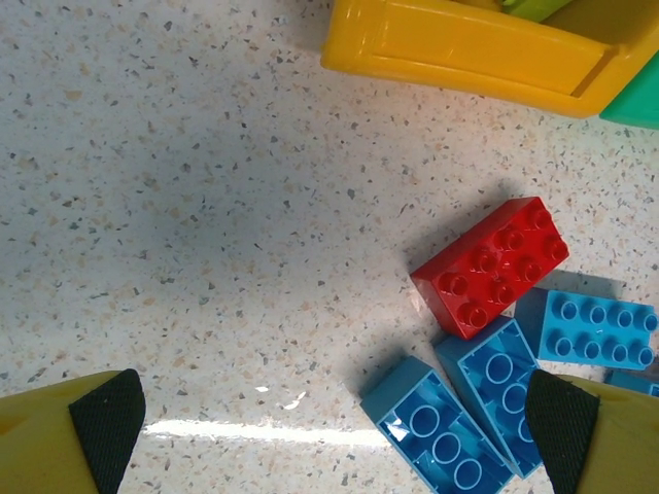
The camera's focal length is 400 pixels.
Query: Depth reading at the point at (182,165)?
Result: Depth: 0.15 meters.
Query: Which of the point at (373,368) or the point at (149,309) is the shorter distance from the camera?
Result: I'd say the point at (149,309).
Query: What's the range from the camera to the point at (76,295)?
Result: 0.14 meters, roughly.
Query: Length of the straight line joining the point at (505,166) and the point at (149,309)?
Result: It comes to 0.17 meters.
